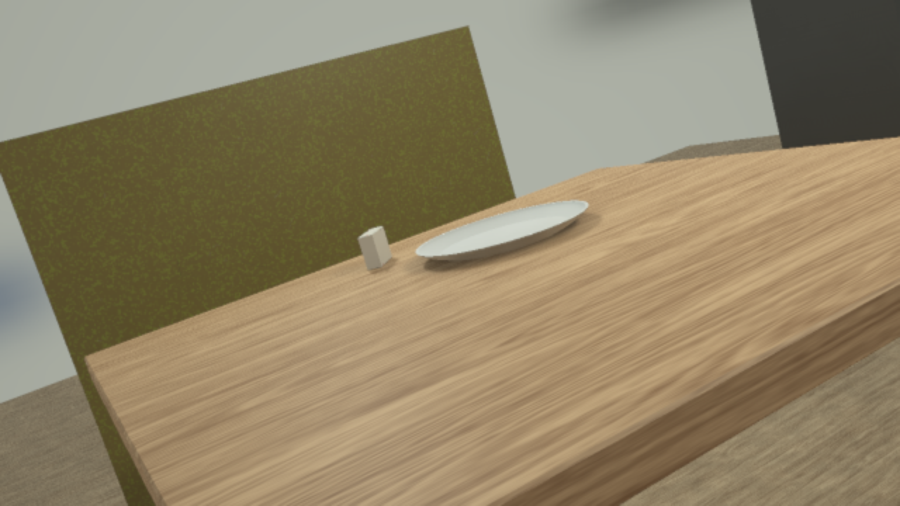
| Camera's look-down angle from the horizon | 10 degrees |
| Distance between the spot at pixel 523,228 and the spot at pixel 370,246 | 0.171 m |
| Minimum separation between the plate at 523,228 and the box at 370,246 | 0.054 m |
